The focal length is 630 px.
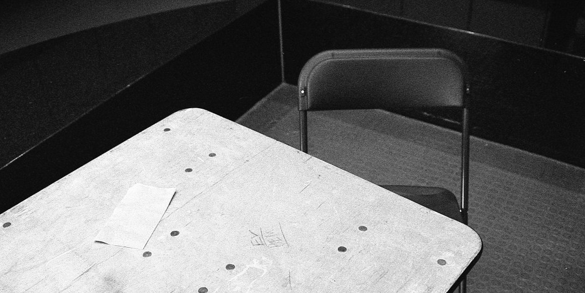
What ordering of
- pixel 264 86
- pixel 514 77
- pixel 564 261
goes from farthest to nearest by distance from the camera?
pixel 264 86 > pixel 514 77 > pixel 564 261

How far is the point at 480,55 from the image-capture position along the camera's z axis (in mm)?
2761

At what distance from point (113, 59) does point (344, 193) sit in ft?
4.85

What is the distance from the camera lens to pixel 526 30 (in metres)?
2.65

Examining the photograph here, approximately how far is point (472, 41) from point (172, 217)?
184 cm

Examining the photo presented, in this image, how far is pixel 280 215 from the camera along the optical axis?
1.37 m

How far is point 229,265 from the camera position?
1.24 meters

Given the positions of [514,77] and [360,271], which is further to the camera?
[514,77]

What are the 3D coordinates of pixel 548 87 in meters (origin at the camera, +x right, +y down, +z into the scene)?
(1.09, -0.25, 2.67)

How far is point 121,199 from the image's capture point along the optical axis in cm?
144

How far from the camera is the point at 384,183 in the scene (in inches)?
106

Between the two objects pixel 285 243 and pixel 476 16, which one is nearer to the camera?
pixel 285 243

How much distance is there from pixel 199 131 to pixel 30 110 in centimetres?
86

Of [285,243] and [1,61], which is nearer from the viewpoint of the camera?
[285,243]

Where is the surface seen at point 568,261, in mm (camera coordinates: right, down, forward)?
(1004, 418, 2274)

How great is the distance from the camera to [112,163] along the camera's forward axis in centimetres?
156

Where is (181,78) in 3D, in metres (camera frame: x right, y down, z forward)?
(-0.49, -0.29, 2.73)

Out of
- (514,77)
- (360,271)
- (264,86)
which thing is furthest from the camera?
(264,86)

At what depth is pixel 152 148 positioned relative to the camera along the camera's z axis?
1.61 m

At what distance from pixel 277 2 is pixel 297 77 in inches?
16.7

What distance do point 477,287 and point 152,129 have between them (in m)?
1.27

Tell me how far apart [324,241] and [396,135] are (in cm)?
181

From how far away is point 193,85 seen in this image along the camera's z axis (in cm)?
283
